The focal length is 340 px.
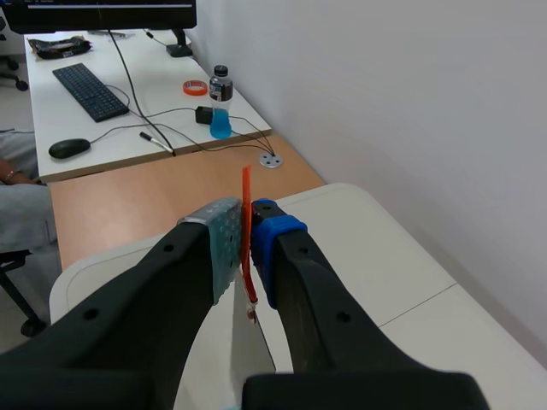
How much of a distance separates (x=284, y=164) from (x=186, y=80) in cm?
58.8

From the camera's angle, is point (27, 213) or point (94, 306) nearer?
point (94, 306)

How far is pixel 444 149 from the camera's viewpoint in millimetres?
626

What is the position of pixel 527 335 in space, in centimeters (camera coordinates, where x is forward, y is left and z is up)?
(58.2, -44.0, -23.4)

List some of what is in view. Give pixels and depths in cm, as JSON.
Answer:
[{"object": "small bottle", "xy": [220, 114], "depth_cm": 102.3}, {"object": "keyboard", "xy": [90, 90], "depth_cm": 114.3}]

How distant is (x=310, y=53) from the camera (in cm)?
87.5

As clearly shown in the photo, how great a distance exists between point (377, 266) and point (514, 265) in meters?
0.253

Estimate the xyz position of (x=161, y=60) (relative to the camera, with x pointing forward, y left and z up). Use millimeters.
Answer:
(1398, 495, 603)

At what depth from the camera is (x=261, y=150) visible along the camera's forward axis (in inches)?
41.43

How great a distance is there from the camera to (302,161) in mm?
1040

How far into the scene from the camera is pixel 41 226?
104.6 cm

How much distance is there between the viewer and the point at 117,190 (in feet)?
2.824

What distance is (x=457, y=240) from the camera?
655 millimetres

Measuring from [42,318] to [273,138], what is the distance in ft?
3.778

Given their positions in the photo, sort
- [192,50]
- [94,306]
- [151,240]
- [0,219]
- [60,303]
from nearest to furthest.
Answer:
[94,306] → [60,303] → [151,240] → [0,219] → [192,50]

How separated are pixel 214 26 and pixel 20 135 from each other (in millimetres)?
825

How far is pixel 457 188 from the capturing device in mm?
624

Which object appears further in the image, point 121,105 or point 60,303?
point 121,105
